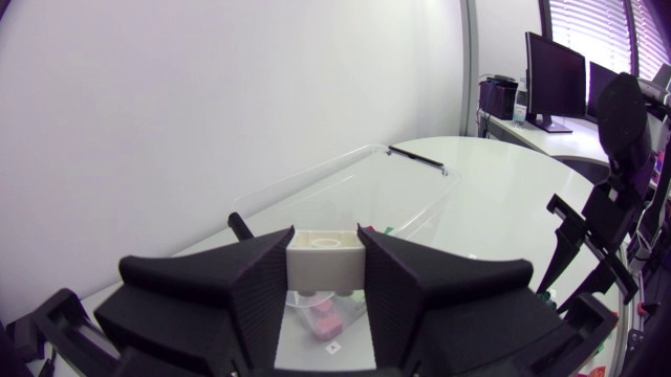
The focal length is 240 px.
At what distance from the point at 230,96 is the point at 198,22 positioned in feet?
0.587

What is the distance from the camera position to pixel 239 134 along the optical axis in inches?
19.77

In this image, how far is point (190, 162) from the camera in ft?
1.443

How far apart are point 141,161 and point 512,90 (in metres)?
1.649

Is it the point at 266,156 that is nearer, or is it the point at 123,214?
the point at 123,214

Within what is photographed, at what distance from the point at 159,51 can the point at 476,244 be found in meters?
0.716

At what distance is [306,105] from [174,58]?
0.349m

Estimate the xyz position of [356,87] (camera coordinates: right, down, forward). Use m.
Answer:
(0.097, -0.258, 0.698)

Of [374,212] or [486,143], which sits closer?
[374,212]

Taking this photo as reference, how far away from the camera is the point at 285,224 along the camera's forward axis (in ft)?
1.144

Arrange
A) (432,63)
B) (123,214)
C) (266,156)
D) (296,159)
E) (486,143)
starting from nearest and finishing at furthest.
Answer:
(123,214) < (266,156) < (296,159) < (486,143) < (432,63)

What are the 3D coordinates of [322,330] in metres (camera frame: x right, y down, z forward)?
(-0.004, 0.204, 0.254)

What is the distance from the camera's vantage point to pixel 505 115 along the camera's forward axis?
3.557 ft

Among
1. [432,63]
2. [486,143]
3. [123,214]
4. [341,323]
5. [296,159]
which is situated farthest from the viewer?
[432,63]

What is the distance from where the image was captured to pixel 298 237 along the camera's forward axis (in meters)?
0.102

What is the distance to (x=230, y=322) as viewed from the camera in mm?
39

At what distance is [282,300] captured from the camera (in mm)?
80

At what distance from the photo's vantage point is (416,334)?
4.0 centimetres

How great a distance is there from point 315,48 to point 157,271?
24.57 inches

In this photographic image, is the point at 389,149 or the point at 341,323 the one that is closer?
the point at 341,323

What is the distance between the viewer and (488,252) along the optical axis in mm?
364

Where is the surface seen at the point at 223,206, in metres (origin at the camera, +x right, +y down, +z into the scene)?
(-0.239, 0.085, 0.519)

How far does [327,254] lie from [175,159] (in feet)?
1.476
